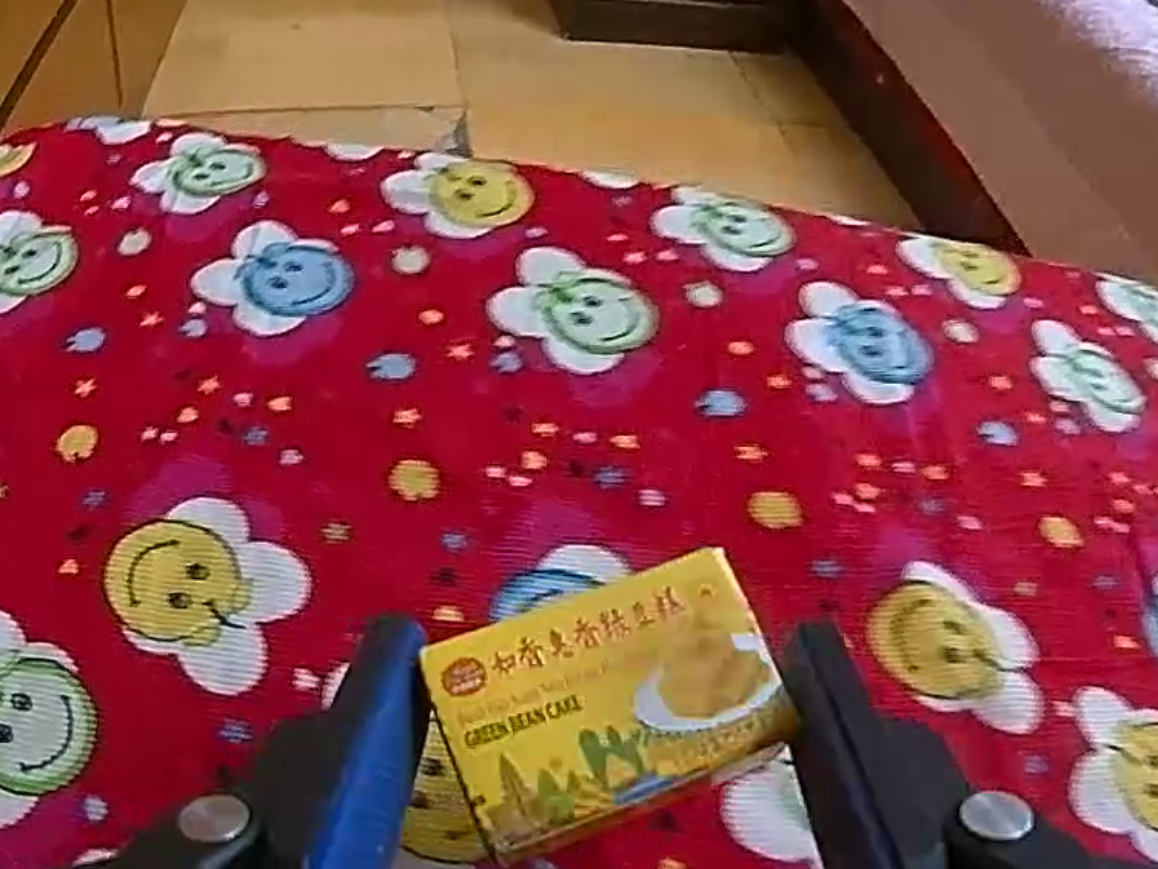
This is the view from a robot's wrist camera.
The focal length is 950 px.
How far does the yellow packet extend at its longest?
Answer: ~0.040 m
